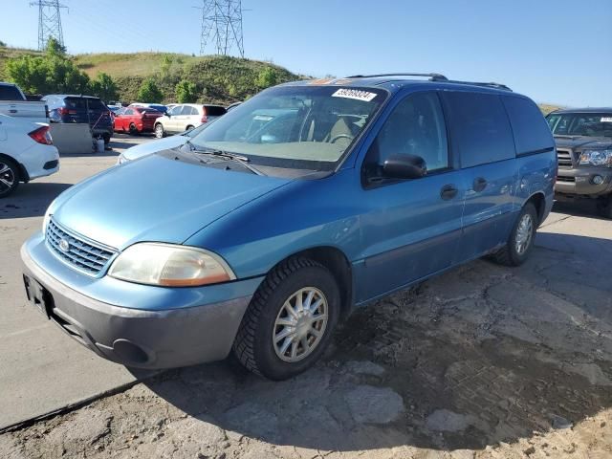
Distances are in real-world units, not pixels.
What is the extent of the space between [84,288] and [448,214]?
2618 mm

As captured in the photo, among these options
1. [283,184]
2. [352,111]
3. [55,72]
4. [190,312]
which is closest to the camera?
[190,312]

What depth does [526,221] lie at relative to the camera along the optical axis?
5320 millimetres

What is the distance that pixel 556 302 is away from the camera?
447 centimetres

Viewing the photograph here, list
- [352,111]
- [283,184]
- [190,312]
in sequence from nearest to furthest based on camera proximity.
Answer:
[190,312] → [283,184] → [352,111]

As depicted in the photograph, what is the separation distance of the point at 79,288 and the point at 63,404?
69 cm

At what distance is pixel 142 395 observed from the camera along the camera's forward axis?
2.79m

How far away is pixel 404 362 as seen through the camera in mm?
3242

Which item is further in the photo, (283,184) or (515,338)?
(515,338)

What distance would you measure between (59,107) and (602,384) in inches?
743

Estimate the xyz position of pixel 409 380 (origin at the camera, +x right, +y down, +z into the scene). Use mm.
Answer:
(636, 923, 3053)

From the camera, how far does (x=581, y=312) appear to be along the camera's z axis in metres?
4.30

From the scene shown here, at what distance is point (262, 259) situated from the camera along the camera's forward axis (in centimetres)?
258

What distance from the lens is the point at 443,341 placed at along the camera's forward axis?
3580 mm

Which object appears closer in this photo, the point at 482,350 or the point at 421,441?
the point at 421,441

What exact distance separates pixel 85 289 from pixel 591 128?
948 centimetres

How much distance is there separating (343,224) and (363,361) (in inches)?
36.7

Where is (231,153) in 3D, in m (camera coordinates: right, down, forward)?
(-0.52, -0.53, 3.47)

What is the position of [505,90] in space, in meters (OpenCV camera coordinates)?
(2.03, -1.42, 5.08)

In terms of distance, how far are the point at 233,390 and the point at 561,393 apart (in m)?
1.98

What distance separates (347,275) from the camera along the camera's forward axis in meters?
3.12

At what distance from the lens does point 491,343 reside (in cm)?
361

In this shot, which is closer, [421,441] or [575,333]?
[421,441]
